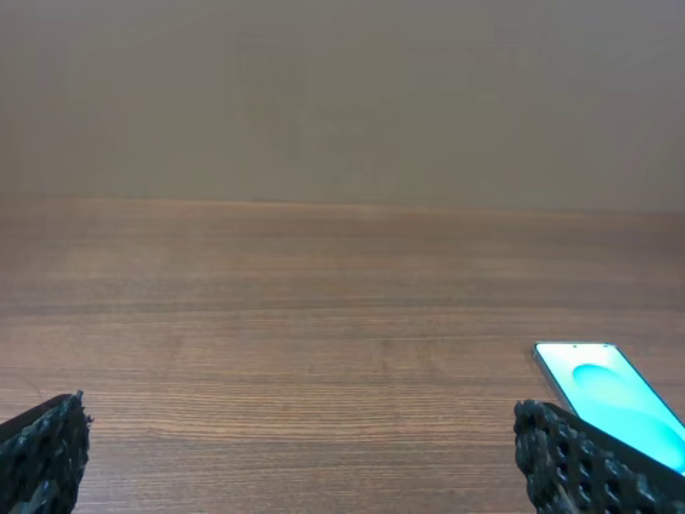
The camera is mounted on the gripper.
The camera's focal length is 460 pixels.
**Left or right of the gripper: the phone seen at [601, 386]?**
right

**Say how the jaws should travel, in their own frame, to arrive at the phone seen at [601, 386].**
Right by 21.5 cm, down by 16.2 cm, forward by 19.4 cm

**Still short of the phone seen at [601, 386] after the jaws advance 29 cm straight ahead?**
No

